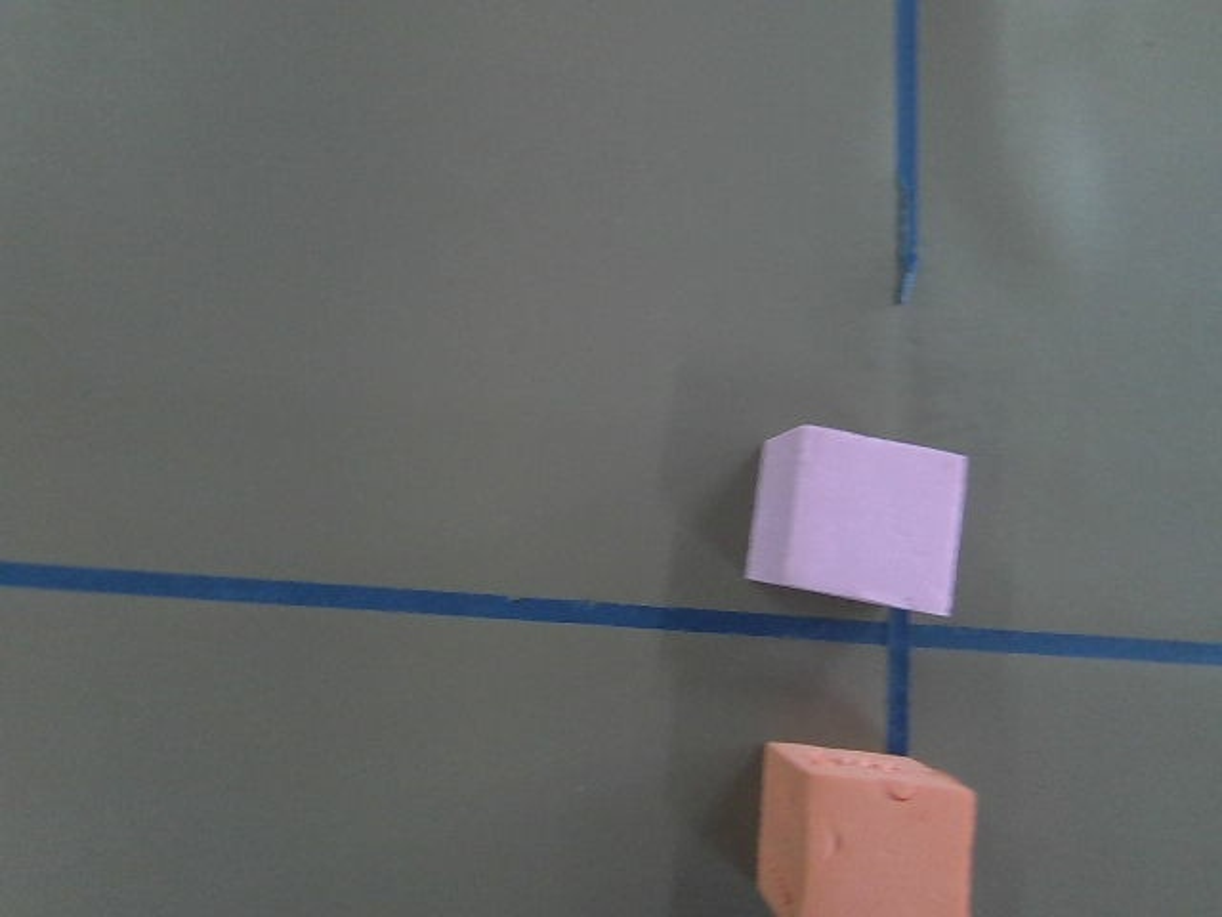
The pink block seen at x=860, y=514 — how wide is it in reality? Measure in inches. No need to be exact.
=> That'd be about 3 in.
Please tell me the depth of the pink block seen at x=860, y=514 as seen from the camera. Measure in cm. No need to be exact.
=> Depth: 32 cm.
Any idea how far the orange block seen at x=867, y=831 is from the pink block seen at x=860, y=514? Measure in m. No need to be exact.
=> Looks like 0.11 m.
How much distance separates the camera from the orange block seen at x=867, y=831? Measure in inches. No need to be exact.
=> The camera is 12 in from the orange block seen at x=867, y=831.
